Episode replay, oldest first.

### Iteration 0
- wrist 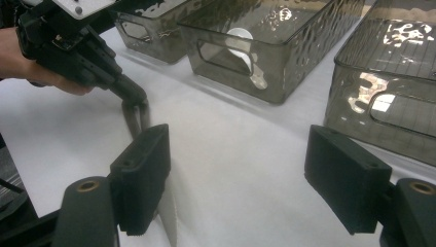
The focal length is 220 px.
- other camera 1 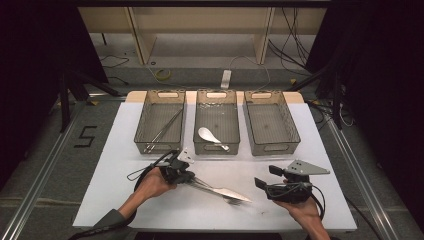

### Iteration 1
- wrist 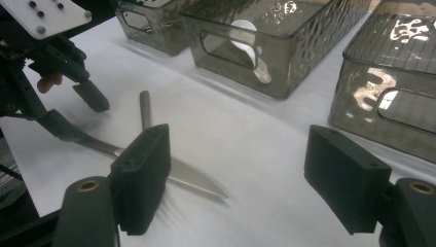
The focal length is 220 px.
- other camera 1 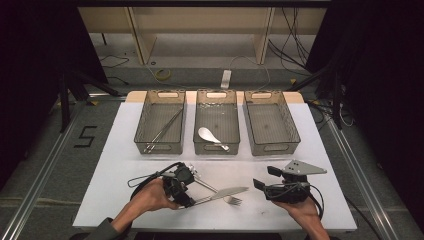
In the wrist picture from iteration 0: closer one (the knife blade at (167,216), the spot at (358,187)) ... The spot at (358,187).
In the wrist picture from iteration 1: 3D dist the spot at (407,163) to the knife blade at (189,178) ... 18 cm.

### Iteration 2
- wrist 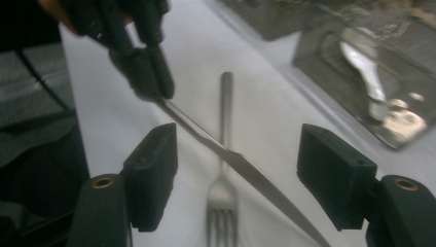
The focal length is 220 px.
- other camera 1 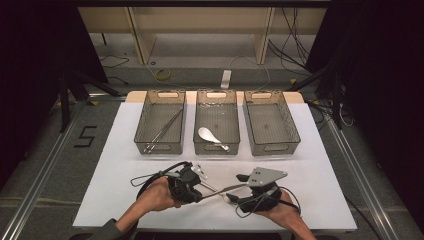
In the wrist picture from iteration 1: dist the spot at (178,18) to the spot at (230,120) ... 19 cm.
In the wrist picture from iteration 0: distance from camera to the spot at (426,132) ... 16 cm.
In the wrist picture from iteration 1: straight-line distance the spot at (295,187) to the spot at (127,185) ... 15 cm.
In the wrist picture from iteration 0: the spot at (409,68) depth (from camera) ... 26 cm.
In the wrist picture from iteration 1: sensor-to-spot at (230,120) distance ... 25 cm.
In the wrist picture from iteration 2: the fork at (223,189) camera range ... 18 cm.
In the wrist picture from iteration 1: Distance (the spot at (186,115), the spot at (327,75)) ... 18 cm.
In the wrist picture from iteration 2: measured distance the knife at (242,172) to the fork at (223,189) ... 2 cm.
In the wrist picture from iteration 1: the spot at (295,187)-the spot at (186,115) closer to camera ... The spot at (295,187).
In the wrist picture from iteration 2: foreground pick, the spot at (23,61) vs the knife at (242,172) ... The knife at (242,172).
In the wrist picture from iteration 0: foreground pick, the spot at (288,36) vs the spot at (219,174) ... The spot at (219,174).
